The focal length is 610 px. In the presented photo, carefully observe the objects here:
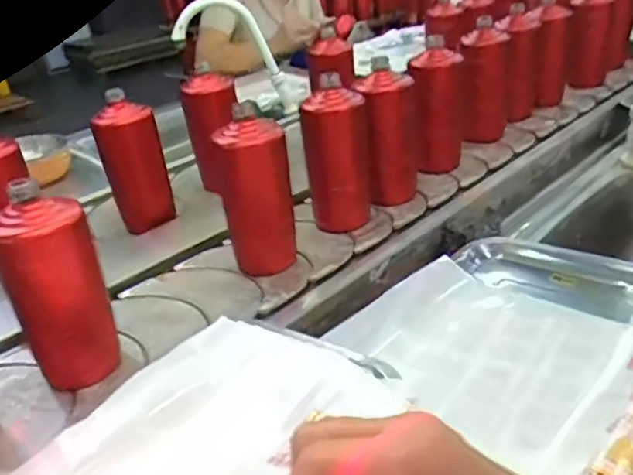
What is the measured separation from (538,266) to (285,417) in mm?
364

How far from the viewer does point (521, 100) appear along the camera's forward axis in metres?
1.06

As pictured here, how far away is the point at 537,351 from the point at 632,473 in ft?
0.53

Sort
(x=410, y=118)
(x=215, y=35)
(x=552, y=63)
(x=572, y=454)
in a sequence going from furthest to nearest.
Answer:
(x=215, y=35)
(x=552, y=63)
(x=410, y=118)
(x=572, y=454)

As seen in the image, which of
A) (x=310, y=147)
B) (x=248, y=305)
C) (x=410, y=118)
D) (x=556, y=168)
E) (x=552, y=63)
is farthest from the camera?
(x=552, y=63)

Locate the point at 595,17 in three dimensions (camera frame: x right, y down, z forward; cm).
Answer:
(50.7, -40.0, 110.2)

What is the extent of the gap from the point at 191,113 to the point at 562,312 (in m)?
0.59

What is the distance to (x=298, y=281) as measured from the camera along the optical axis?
0.68m

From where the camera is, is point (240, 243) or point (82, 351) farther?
point (240, 243)

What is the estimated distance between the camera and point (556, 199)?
1.01 metres

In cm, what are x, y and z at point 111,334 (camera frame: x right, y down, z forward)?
(-19.7, 9.4, 58.5)

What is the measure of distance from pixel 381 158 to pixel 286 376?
38.8cm

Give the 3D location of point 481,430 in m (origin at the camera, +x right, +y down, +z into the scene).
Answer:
(0.134, 0.156, 0.490)

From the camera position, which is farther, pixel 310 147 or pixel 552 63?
pixel 552 63

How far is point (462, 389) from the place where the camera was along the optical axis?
53.0 cm

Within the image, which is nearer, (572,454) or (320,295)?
(572,454)

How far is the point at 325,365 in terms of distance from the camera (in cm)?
48.6

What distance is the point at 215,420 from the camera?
1.527 feet

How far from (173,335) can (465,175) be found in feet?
1.60

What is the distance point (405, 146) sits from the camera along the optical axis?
32.60 inches

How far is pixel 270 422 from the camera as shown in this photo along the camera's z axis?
45.7 centimetres

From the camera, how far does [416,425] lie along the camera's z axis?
225 mm

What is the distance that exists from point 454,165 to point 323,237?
264 millimetres
